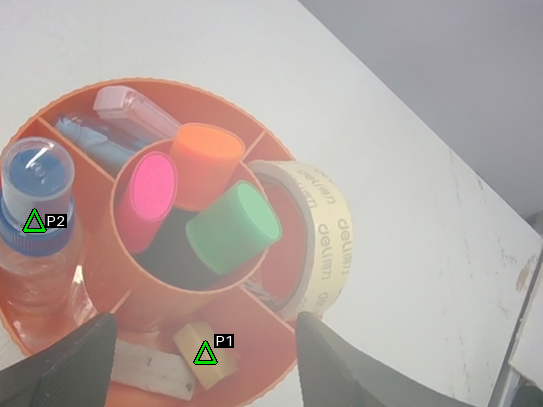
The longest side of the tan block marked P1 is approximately 1.2 in.
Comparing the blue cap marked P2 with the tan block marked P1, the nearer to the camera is the blue cap.
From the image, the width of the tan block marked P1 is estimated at 0.8 in.
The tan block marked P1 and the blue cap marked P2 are 4.8 in apart.
